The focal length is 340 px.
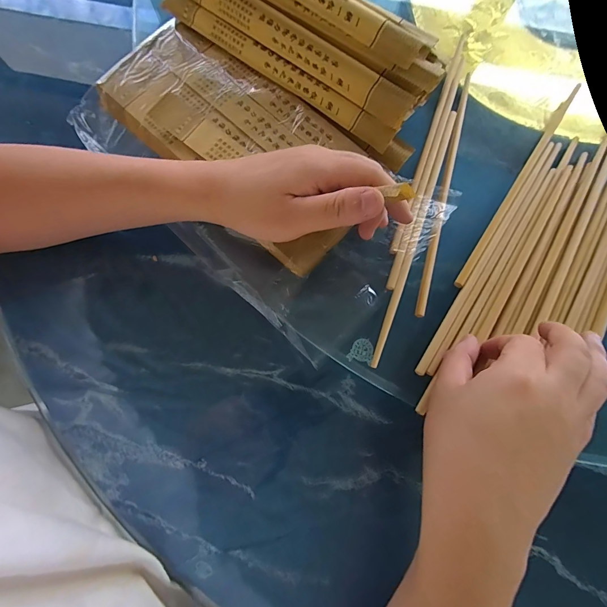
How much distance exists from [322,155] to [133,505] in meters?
0.318

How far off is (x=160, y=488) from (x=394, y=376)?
30.6 cm

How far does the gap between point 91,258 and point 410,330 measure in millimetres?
308

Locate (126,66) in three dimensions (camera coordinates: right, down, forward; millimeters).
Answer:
(-167, -223, 316)

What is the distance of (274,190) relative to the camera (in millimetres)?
222

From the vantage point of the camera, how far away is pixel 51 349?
311mm

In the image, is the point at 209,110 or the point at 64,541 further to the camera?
the point at 209,110

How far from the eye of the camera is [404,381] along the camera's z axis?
274 mm

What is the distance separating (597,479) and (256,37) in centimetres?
50.0

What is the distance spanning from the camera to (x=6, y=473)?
0.228 meters

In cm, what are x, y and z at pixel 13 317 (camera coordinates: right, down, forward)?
(-27.1, 1.3, 31.4)

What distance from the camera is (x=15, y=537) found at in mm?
195

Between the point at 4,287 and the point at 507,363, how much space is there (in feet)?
1.398

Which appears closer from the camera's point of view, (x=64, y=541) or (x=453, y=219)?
(x=64, y=541)

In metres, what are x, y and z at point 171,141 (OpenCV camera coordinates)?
(-0.119, -0.146, 0.302)

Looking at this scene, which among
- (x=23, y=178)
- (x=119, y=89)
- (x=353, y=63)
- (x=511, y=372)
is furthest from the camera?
(x=119, y=89)

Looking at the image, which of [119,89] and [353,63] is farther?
[119,89]

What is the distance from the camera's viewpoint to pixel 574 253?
0.293 m

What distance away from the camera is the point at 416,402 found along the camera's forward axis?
0.270 meters

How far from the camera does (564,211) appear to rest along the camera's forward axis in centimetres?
30.1

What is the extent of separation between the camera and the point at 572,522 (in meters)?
0.286

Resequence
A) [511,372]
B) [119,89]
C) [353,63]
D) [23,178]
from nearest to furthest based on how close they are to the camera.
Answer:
[511,372] < [23,178] < [353,63] < [119,89]

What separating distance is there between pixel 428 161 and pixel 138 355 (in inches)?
12.91
